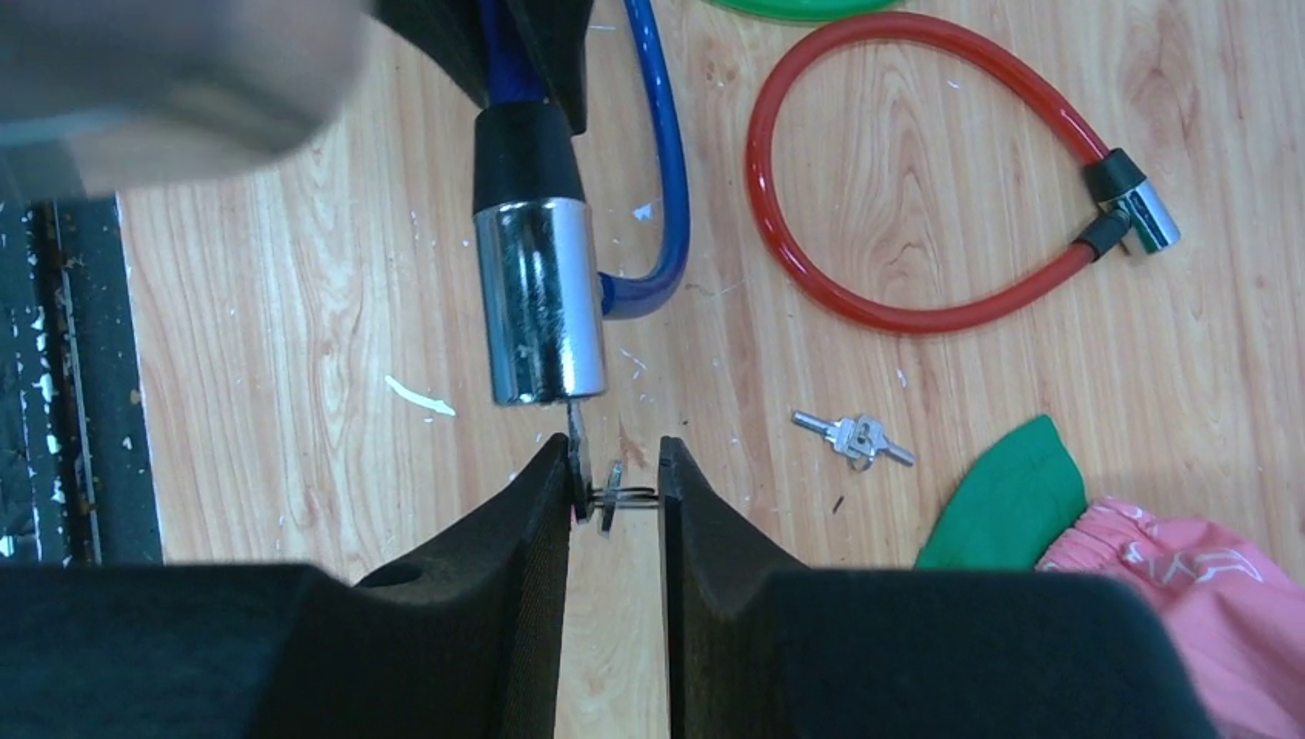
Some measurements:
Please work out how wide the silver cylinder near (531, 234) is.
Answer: Roughly 2.2 cm
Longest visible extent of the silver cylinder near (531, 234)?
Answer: Roughly 3.9 cm
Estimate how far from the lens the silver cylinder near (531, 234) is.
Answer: Roughly 12.7 cm
